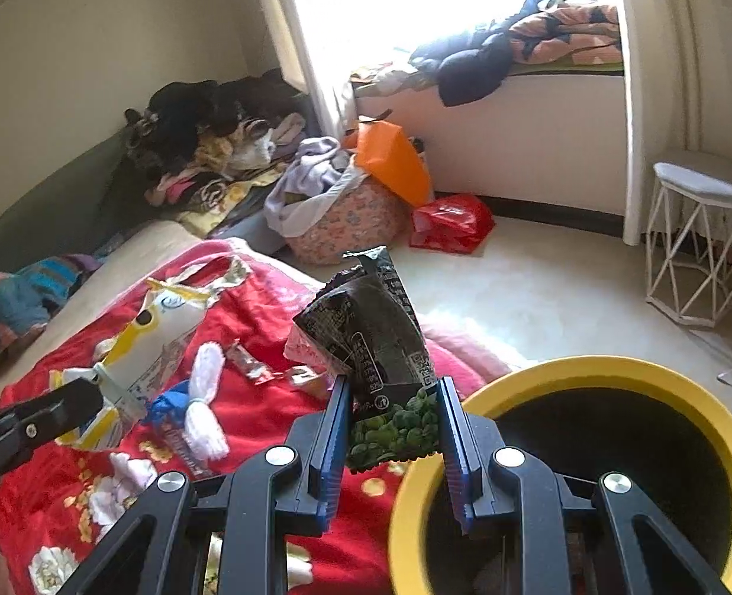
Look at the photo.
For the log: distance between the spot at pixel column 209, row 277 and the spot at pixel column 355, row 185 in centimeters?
90.0cm or so.
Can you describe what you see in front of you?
A gripper holds a crumpled packet between a bed strewn with litter and a round bin, in a bright room with piles of clothes, bags on the floor and a stool by the window.
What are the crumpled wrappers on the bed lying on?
A red flowered blanket
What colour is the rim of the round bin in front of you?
Yellow
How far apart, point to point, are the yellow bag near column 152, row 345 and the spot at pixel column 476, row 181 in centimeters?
roughly 162.8cm
